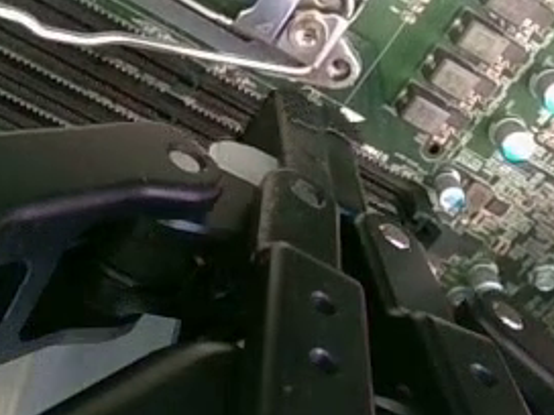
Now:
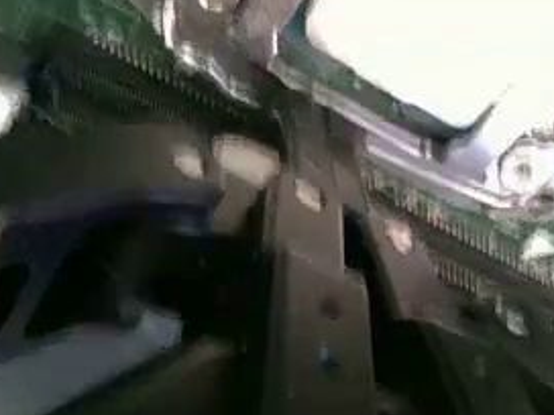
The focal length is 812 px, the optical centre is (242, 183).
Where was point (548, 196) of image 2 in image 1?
[341, 61]
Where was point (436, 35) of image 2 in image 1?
out of view
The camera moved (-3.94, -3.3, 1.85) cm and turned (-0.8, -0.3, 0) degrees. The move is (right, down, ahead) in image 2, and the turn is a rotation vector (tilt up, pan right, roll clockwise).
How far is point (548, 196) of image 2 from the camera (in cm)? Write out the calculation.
In image 1: (341, 61)
Lens distortion: small
Without the rotation = (341, 61) rotated by (0.8, 0.3, 0) degrees = (346, 49)
Shift in x = 346 - 548 = -202 px
Pixels from centre = 346 - 242 = 104 px
Depth = (focal length · move right - pixels from centre · move ahead) / shift = (812 · (-3.94) - 104 · 1.85) / (-202) = (-3199.28 - 192.4) / (-202) = -3391.68 / (-202) = 16.8 cm
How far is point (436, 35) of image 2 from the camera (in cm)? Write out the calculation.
In image 1: out of view, so can't triangulate
Depth ≈ 14.1 cm
